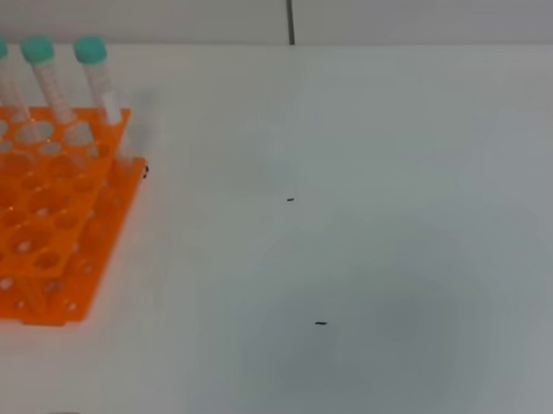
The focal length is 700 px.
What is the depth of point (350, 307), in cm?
47.3
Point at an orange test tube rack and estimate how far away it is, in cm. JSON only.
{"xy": [37, 210], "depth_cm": 48.2}
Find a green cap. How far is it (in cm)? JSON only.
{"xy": [90, 47], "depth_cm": 49.7}
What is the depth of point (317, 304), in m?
0.477
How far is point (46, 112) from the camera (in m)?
0.533
